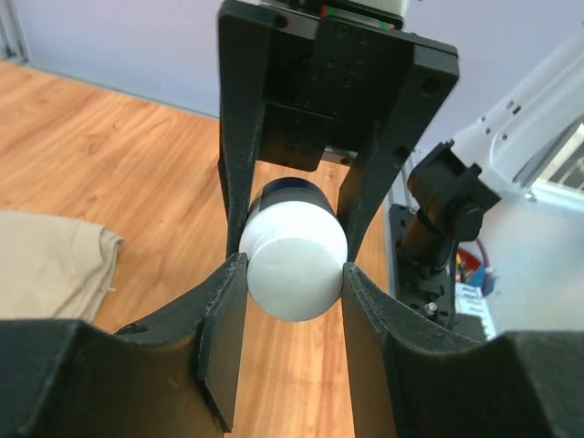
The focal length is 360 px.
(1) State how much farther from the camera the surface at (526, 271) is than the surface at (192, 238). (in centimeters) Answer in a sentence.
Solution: How much farther the surface at (526, 271) is than the surface at (192, 238) from the camera: 8.9 centimetres.
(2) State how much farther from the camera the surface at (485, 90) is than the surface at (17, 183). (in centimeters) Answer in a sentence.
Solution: How much farther the surface at (485, 90) is than the surface at (17, 183) from the camera: 20.9 centimetres.
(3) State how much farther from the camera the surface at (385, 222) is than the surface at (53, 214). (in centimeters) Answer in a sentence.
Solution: How much farther the surface at (385, 222) is than the surface at (53, 214) from the camera: 12.9 centimetres.
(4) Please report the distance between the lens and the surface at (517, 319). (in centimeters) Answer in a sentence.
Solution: The depth of the surface at (517, 319) is 43.1 centimetres.
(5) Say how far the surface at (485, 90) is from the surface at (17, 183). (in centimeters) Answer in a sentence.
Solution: Measured in 3D, the distance from the surface at (485, 90) to the surface at (17, 183) is 71.9 centimetres.
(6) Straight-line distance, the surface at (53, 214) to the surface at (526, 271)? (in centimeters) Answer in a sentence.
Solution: The 3D distance between the surface at (53, 214) and the surface at (526, 271) comes to 61.3 centimetres.
